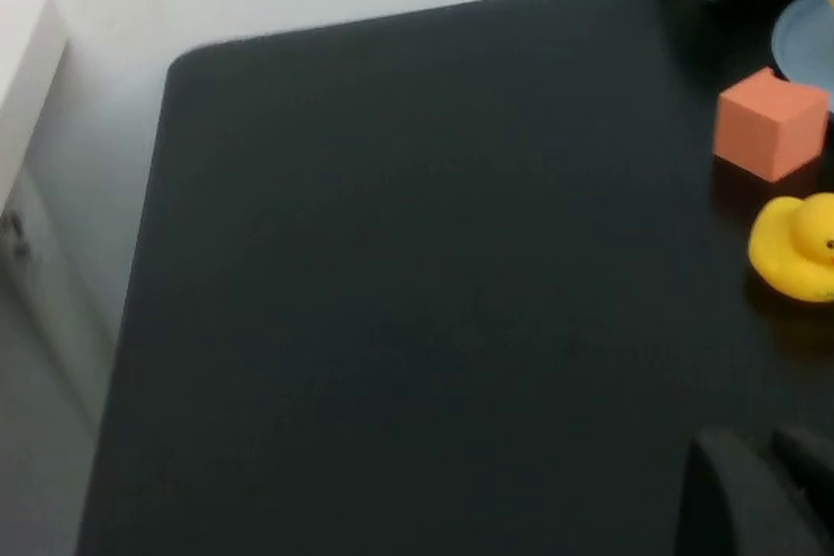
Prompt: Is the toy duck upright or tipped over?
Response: The toy duck is sitting upright.

Prompt: Now find how far the yellow rubber duck @ (812,249) is from the orange cube @ (770,124).
Response: 9.1 cm

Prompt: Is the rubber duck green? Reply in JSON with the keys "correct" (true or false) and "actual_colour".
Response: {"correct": false, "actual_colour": "yellow"}

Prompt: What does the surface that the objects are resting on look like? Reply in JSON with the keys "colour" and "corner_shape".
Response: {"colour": "black", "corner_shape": "rounded"}

